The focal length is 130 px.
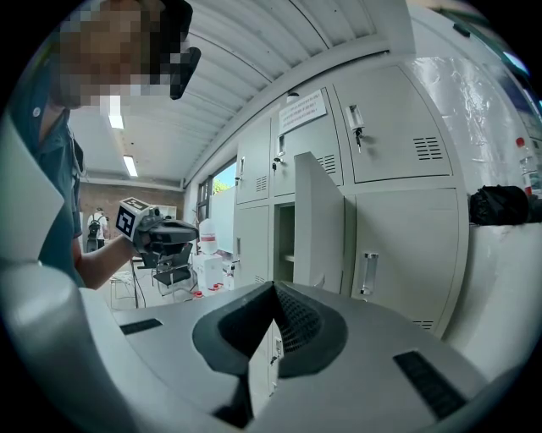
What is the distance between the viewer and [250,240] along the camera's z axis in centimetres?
61.2

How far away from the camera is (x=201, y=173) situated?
10.004ft

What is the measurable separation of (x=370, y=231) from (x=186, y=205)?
15.470 feet

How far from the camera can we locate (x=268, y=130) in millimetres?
571

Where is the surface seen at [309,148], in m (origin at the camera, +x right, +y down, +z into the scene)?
(0.134, -0.242, 0.415)

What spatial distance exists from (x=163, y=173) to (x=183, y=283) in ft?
11.328

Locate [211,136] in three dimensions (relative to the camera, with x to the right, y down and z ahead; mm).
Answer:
(-1177, -1553, 2118)

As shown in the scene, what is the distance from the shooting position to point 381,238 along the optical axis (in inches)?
10.12

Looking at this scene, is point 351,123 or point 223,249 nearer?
point 351,123

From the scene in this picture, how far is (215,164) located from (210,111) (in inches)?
48.28

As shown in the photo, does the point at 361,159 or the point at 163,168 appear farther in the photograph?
the point at 163,168

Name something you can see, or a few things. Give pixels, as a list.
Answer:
- door (318, 223)
- black bag (500, 206)

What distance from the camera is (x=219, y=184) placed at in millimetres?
2888

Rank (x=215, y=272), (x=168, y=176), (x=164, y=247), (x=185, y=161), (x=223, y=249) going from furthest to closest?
1. (x=168, y=176)
2. (x=185, y=161)
3. (x=223, y=249)
4. (x=215, y=272)
5. (x=164, y=247)

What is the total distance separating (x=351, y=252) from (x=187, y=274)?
249.3 cm

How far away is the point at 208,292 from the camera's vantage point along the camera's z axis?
1376 mm

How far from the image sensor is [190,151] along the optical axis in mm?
2517

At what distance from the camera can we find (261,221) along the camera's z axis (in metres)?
0.562
